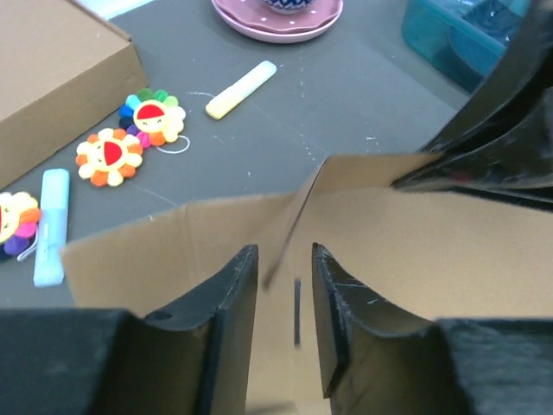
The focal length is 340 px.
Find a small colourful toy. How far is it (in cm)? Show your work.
Pixel: (152, 116)
Endpoints: (129, 95), (177, 137)
Size in the image = √((177 - 129)² + (137 - 95)²) = 64 px
Real size ≈ 7.4 cm
Depth = focal length · real size / size in the image = 340 · 7.4 / 64 = 39.3 cm
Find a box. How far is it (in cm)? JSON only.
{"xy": [70, 67], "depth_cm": 34.7}
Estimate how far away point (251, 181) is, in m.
0.376
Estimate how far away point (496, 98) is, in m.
0.114
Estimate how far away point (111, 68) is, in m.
0.368
